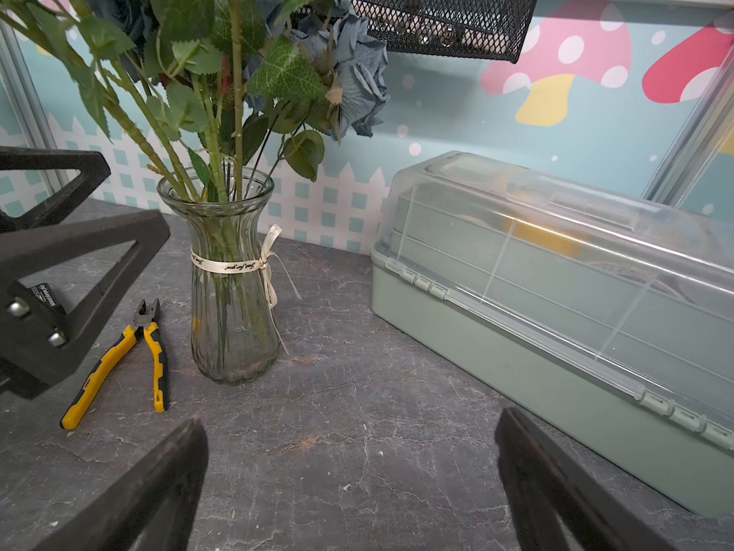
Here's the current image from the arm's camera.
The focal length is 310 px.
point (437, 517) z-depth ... 28.9 cm
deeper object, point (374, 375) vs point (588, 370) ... point (374, 375)
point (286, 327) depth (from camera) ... 44.1 cm
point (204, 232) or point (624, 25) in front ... point (204, 232)
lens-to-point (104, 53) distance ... 15.5 cm
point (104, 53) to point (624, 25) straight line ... 62.2 cm
